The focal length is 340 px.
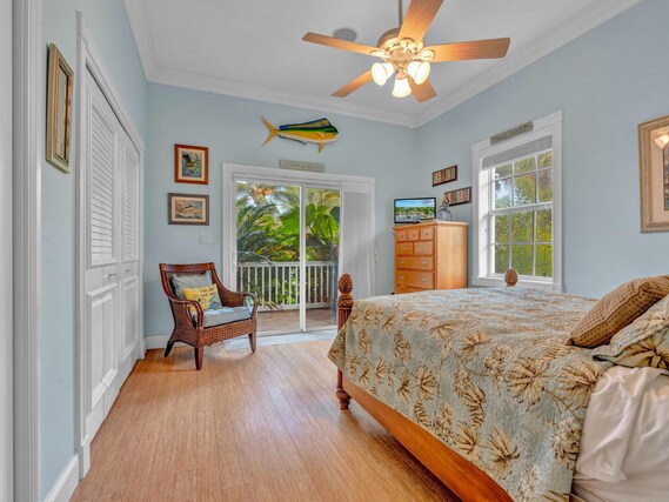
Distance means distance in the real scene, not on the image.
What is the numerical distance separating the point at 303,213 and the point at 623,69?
128 inches

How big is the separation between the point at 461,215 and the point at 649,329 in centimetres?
332

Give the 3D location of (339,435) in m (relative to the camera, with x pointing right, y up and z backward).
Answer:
(0.03, -1.02, -1.90)

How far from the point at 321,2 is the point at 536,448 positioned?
302 centimetres

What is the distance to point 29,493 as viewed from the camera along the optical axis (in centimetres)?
112

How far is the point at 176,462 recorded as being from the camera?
1.68 m

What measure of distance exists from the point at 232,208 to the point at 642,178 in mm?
3694

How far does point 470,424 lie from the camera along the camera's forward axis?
116 cm

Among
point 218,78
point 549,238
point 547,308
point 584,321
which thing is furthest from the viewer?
point 218,78

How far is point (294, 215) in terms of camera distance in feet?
14.3

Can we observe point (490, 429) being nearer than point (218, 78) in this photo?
Yes

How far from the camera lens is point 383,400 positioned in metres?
1.68

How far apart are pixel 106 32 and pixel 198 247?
84.3 inches

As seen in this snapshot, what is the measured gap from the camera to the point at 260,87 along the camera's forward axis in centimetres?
397

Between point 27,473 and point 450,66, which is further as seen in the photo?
point 450,66

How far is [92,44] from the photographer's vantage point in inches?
69.1

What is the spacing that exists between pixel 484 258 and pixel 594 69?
6.32 ft

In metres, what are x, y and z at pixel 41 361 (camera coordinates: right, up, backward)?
(-1.03, -0.39, -1.25)

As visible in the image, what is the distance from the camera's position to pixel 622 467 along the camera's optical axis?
0.77 m

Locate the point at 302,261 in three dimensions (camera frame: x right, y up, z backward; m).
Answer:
(-0.39, -0.13, -4.33)

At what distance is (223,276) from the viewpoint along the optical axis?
3902 mm

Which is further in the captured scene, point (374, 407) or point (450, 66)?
point (450, 66)

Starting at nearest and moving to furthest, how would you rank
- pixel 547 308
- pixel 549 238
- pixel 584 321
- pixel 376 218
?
pixel 584 321 → pixel 547 308 → pixel 549 238 → pixel 376 218
